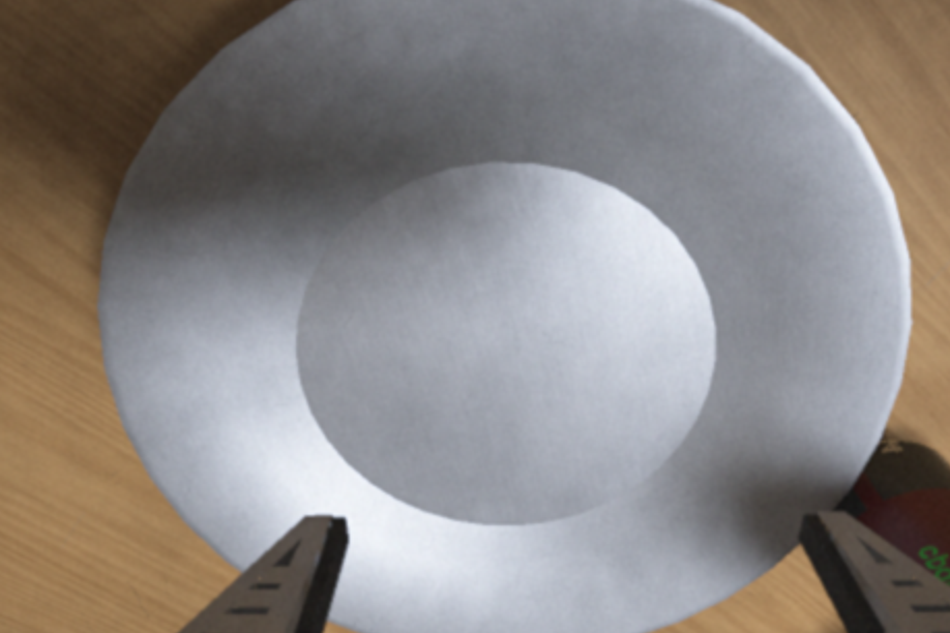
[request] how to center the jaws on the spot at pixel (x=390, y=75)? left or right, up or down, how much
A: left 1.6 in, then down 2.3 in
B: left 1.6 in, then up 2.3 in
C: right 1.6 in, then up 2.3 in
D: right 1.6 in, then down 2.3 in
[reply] B: left 1.6 in, then up 2.3 in
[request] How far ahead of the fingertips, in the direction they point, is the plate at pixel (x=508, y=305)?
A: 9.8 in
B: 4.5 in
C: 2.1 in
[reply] B: 4.5 in
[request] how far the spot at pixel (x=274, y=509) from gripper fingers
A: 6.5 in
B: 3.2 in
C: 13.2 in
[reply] A: 6.5 in
